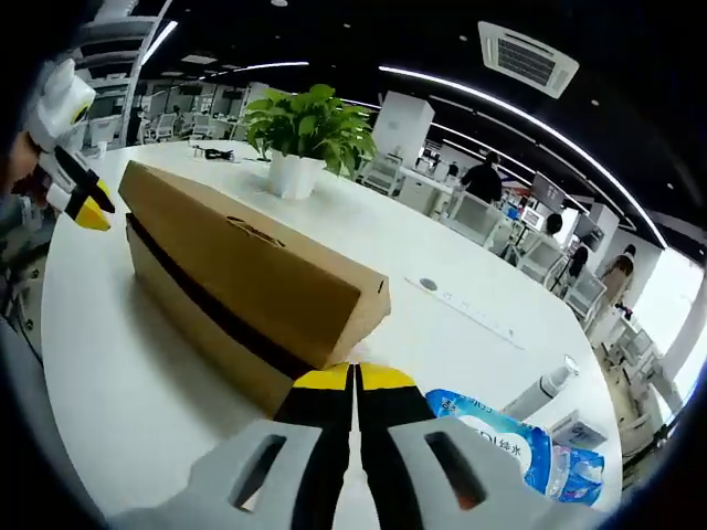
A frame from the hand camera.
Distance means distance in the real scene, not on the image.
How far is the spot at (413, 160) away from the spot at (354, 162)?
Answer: 204.9in
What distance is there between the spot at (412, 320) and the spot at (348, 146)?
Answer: 19.6in
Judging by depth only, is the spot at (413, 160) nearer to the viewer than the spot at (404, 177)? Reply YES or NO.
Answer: NO
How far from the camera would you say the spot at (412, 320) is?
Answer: 13.4in
